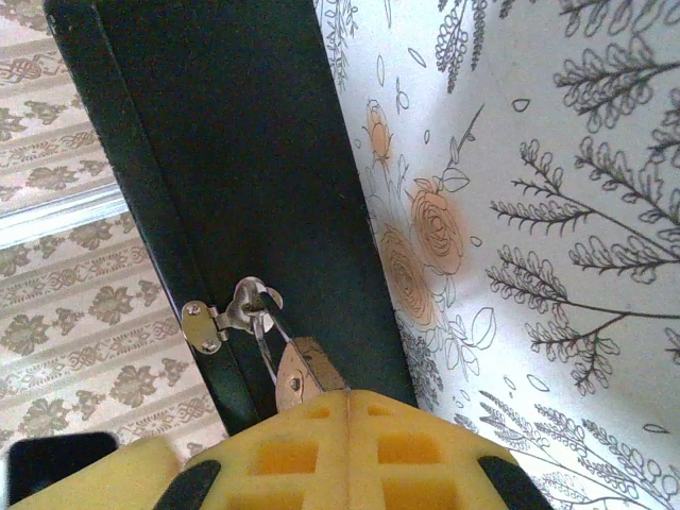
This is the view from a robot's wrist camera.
the depth at the surface at [352, 289]?
approximately 17.9 cm
the surface at [320, 383] further than 4.1 cm from cam
yep
how much deeper in the frame is the surface at [40, 126] than the surface at [250, 322]
approximately 39.6 cm
Which one is closer up, the surface at [267, 177] or the surface at [84, 166]?
the surface at [267, 177]
What distance is the surface at [169, 356] from the camera at?
approximately 69.1 cm
